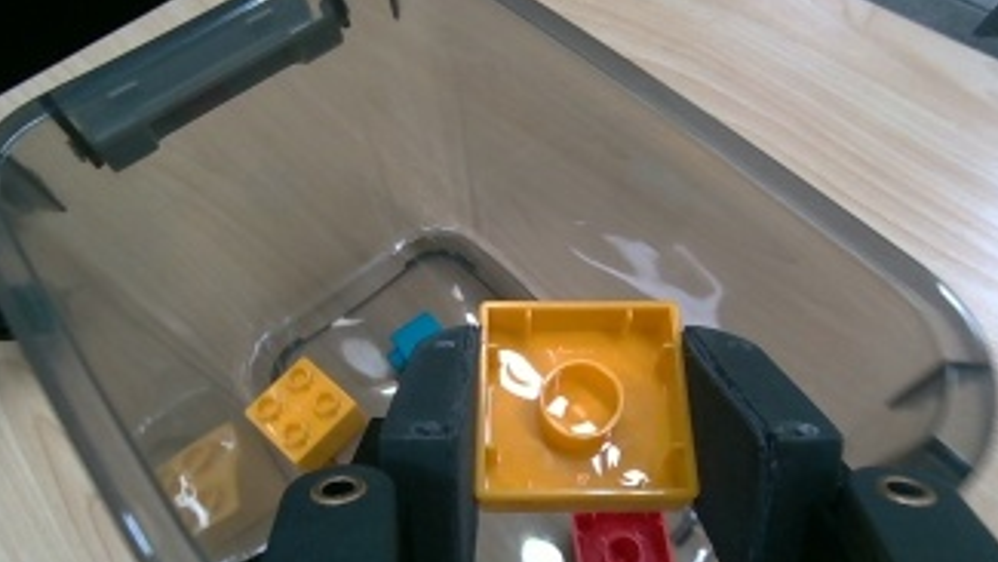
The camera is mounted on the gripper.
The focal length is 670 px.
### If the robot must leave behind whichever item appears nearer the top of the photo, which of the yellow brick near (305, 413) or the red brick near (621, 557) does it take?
the red brick

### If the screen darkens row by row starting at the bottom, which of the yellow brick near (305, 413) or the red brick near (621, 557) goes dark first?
the red brick

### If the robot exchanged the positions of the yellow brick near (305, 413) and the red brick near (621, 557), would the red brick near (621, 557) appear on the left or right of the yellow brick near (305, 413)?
left

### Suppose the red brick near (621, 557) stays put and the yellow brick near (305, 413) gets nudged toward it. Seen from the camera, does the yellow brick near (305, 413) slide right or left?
right

